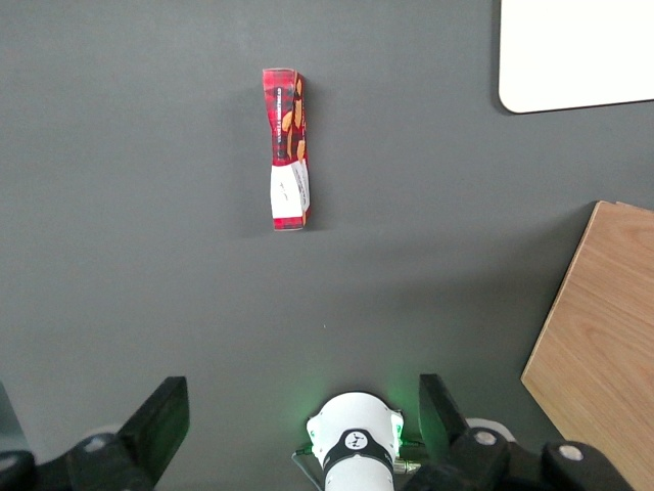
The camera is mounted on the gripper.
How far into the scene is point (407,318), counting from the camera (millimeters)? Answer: Depth: 704mm.
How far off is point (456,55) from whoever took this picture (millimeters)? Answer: Close to 568mm.
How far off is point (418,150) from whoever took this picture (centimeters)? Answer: 61.1cm or so.
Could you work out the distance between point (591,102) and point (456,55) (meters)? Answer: Somewhere around 0.218m.
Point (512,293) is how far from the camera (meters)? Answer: 0.687m, roughly.
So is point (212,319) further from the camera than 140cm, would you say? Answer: no
